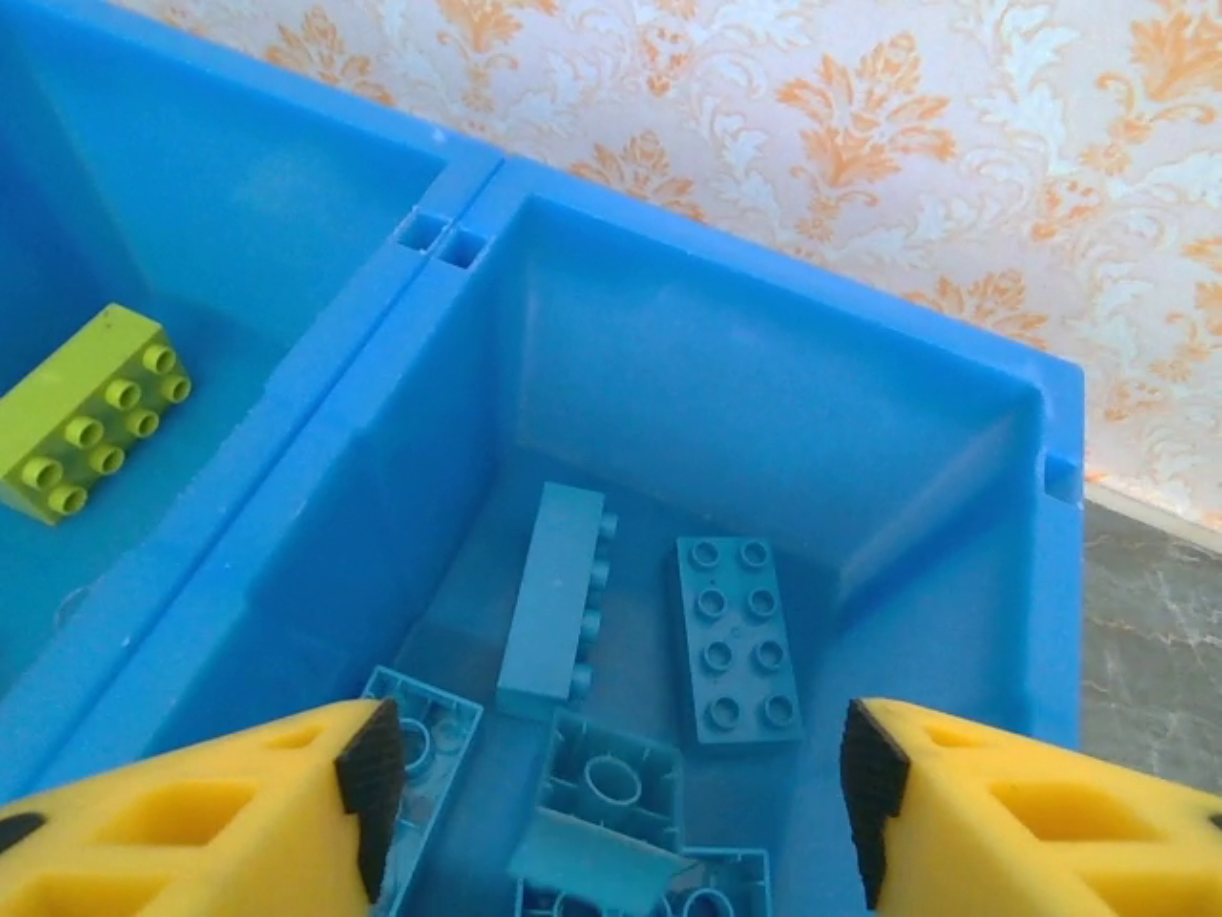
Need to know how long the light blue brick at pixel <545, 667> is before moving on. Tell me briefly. Approximately 6.8 centimetres.
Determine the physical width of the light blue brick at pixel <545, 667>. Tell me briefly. I'd put it at 2.4 centimetres.
